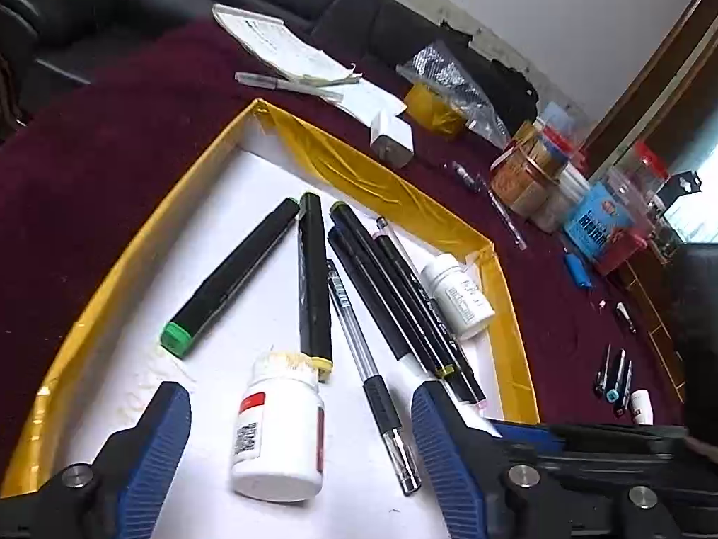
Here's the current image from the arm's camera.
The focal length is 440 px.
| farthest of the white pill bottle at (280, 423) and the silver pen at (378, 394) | the silver pen |
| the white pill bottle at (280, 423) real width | 3.3 cm |
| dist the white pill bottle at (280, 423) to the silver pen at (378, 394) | 7.8 cm |
